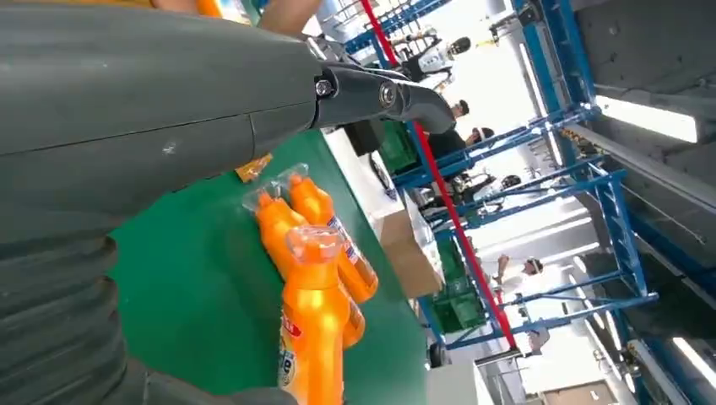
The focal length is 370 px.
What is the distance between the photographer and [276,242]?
512 mm

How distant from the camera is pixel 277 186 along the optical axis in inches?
21.59

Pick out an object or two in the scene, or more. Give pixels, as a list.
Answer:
- held bottle (311, 337)

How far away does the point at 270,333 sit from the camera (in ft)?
1.64

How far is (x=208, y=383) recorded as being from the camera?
379mm
